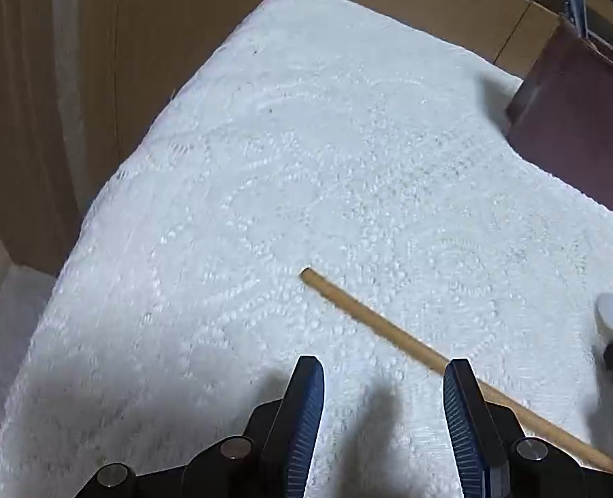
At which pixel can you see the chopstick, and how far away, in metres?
(380, 323), 0.17 m
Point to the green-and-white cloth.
Can't see any green-and-white cloth
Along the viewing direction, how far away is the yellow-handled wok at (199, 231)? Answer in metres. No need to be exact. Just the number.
Not visible
